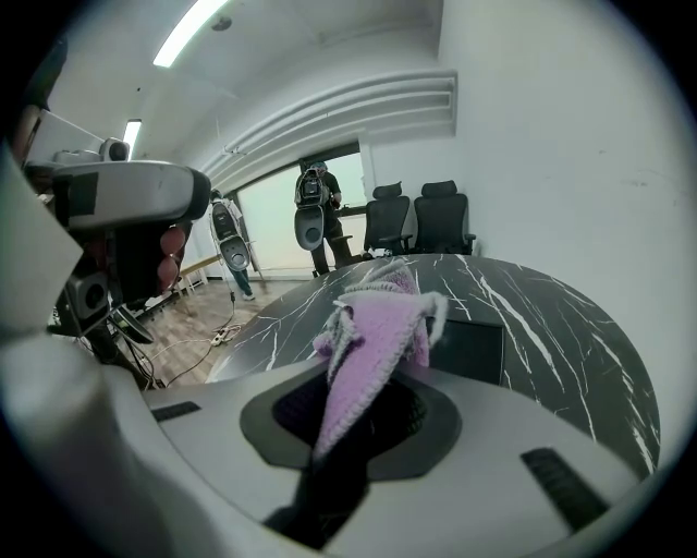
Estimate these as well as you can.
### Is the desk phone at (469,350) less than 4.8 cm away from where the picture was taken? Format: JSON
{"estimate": false}

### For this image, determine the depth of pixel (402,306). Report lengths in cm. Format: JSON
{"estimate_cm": 8.0}

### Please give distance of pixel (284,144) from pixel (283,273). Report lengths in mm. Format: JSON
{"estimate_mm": 1993}

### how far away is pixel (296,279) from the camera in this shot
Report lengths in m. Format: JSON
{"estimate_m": 2.632}

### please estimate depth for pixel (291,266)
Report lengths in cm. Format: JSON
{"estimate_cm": 278.5}

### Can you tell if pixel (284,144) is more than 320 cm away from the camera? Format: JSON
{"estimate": false}

